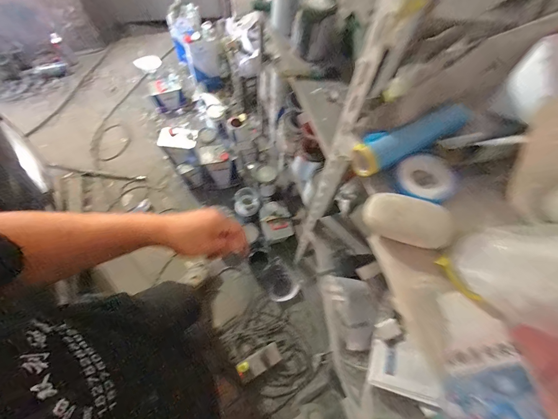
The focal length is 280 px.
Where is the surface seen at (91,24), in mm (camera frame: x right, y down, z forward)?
(-1232, -1214, 1824)

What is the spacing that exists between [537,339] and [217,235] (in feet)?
1.204

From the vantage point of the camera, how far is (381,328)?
2.229ft

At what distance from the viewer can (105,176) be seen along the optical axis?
1538mm

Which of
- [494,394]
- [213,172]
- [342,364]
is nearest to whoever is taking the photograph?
[494,394]

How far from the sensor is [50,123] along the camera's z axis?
1663 millimetres

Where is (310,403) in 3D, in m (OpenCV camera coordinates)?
(0.134, 0.823, 1.178)

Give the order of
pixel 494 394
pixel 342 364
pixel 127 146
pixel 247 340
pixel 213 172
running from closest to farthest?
pixel 494 394 < pixel 342 364 < pixel 247 340 < pixel 213 172 < pixel 127 146

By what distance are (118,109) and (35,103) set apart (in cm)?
52.1

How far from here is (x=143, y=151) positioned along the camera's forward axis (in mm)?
1591

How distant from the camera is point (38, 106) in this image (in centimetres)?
170.6

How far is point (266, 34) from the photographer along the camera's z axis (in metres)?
0.930

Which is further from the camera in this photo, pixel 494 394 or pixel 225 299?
pixel 225 299

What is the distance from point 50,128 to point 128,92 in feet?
1.634

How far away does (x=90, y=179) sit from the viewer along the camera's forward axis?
153.7 centimetres

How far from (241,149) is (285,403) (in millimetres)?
1204

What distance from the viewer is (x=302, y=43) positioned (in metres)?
0.771

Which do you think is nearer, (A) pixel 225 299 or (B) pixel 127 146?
(A) pixel 225 299

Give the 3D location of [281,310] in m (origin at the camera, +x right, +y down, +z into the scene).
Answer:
(0.013, 0.465, 1.279)

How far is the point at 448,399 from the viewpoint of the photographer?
0.265 metres

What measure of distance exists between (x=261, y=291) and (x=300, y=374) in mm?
383

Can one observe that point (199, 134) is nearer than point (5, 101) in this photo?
Yes

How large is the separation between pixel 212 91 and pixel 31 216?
1733 mm
